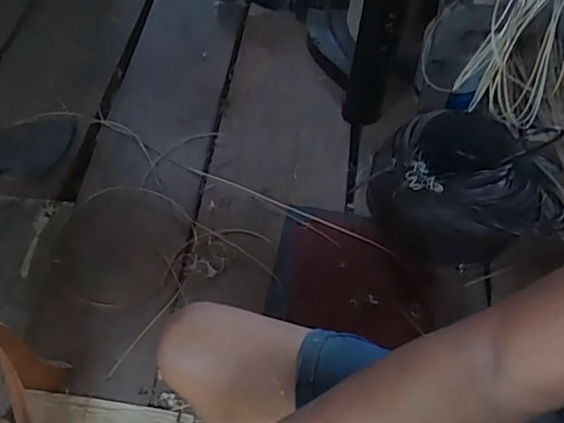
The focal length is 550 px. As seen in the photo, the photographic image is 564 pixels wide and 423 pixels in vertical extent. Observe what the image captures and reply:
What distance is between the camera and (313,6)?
137.9cm

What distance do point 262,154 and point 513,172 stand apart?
48.7 centimetres

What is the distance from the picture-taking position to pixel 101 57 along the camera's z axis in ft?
4.618

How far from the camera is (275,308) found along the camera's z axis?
1019 millimetres

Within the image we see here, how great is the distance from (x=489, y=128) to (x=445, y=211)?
191 millimetres

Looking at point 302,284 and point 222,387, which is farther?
point 302,284

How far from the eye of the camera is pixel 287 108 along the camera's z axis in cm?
125.8

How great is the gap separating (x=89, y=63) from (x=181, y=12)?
0.263 m

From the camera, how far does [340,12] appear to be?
4.506 ft

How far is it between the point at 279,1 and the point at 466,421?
1258mm

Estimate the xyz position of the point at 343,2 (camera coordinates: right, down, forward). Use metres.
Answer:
(0.145, -0.499, 1.380)

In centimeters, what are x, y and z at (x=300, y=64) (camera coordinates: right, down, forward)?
(4.0, -34.5, 134.2)

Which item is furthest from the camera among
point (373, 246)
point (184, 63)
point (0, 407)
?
point (184, 63)

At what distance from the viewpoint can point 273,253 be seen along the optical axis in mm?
1069

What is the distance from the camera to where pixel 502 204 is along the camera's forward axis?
3.218 feet

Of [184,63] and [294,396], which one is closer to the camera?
[294,396]

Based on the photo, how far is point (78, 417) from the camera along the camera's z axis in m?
0.867

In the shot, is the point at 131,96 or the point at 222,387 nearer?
the point at 222,387

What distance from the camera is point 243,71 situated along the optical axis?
1343 millimetres

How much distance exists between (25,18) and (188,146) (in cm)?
59.8

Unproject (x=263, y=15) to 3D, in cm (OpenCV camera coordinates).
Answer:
(-4.8, -49.2, 143.8)

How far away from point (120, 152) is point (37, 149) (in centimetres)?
19.2

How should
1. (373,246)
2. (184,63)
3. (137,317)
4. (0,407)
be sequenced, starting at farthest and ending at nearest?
(184,63) > (373,246) > (137,317) > (0,407)
